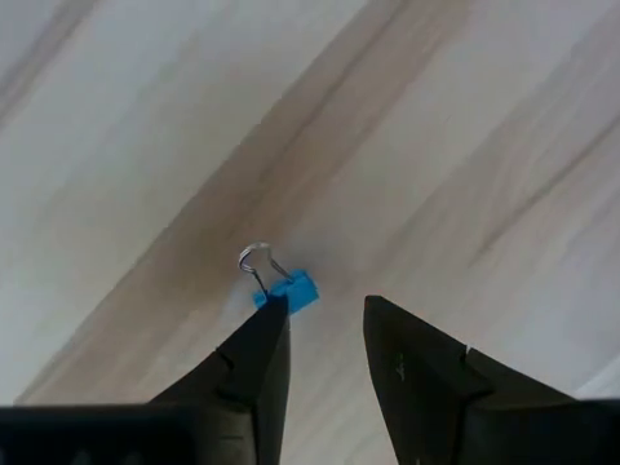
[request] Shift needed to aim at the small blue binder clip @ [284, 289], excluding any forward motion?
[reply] 0.010 m left and 0.008 m up
